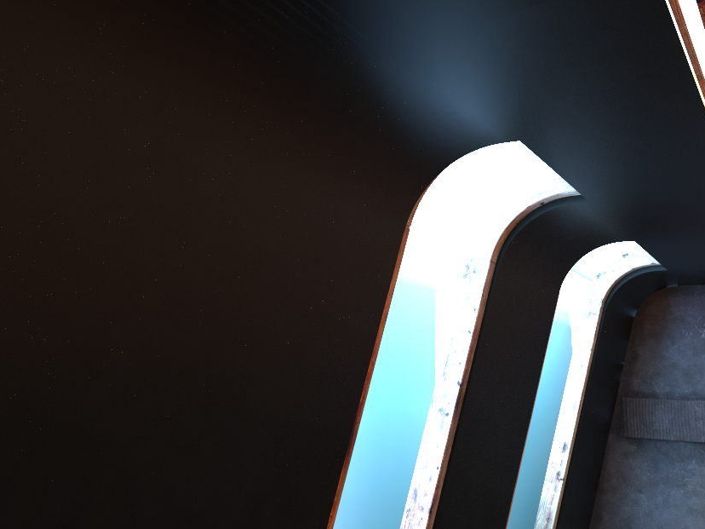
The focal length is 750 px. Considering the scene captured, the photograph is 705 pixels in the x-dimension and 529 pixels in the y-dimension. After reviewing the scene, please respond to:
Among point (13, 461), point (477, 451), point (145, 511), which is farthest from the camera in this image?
point (477, 451)

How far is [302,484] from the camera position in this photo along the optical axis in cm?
377

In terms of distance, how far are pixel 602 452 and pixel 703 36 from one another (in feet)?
21.9

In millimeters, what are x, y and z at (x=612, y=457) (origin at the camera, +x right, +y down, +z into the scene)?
(3096, 2255, 9423)

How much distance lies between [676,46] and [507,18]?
67 centimetres

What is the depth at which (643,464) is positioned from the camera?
364 inches

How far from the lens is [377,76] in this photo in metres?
2.98

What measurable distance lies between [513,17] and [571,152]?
1.62 metres

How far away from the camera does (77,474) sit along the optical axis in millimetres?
2565

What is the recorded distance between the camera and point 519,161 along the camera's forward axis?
6.01 metres

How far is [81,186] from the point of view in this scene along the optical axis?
228 cm

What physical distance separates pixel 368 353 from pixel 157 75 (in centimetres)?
210

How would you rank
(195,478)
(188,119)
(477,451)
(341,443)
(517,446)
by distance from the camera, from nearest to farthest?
(188,119)
(195,478)
(341,443)
(477,451)
(517,446)

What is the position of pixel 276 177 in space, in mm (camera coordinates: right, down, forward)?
(-314, -357, 3057)

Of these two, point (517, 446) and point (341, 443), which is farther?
point (517, 446)

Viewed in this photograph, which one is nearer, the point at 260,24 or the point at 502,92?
the point at 260,24

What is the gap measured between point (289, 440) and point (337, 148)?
1.37 m

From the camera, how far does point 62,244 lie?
2280 mm

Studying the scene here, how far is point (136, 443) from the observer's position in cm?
276

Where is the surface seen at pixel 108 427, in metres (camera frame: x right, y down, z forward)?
(-0.83, 0.55, 2.63)

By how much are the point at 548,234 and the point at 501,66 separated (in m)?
2.98

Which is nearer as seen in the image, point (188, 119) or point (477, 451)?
point (188, 119)

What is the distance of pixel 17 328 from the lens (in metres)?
2.23
